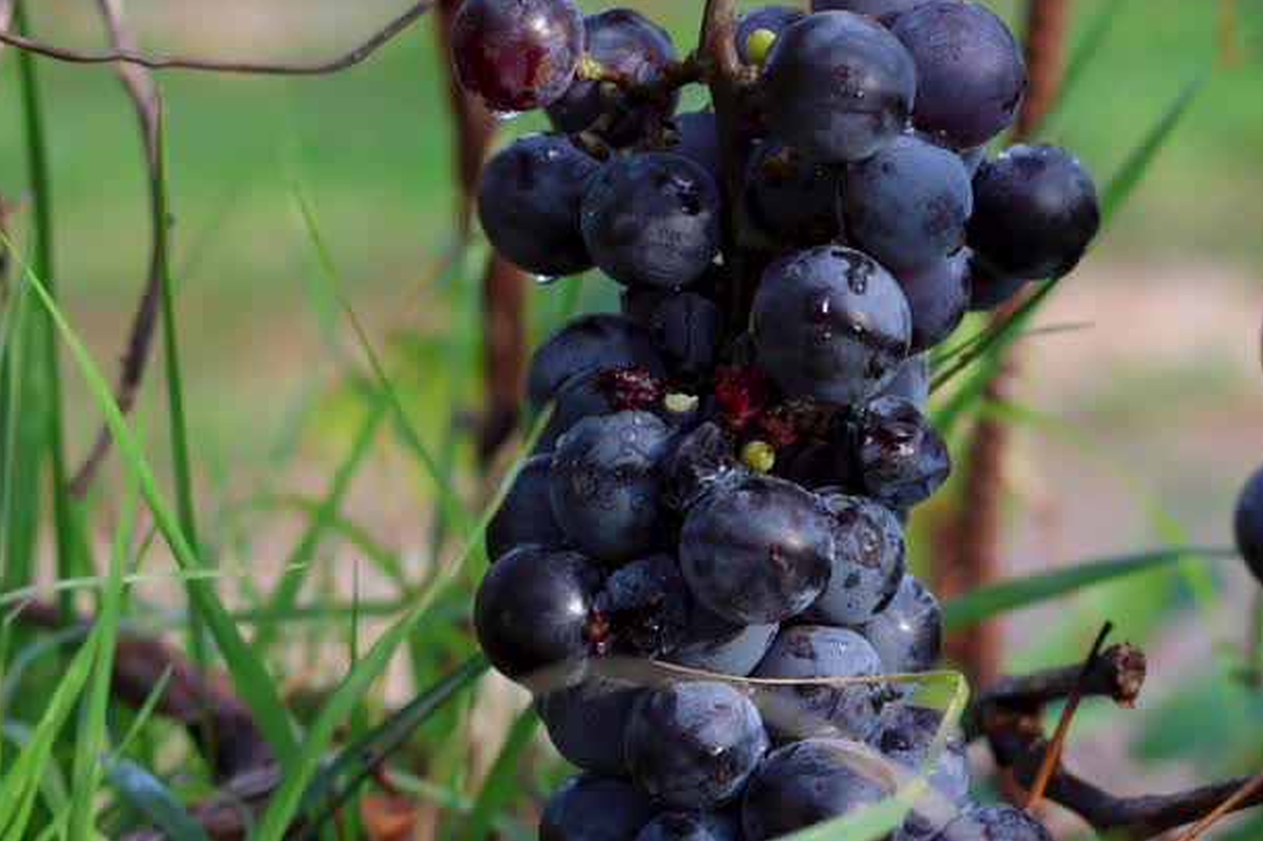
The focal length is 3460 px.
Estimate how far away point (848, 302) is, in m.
0.42
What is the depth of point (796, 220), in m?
0.43
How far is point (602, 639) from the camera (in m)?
0.43
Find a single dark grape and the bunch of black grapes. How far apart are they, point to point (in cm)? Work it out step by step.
Single dark grape: pixel (819, 798), depth ~ 42.1 cm
Bunch of black grapes: pixel (769, 478), depth ~ 42.5 cm
Offset in the image plane ~ 3.9 cm
Depth offset = 42.5 - 42.1 = 0.4 cm
Distance = sqrt(offset in the image plane**2 + depth offset**2) = sqrt(3.9**2 + 0.4**2) = 3.9 cm
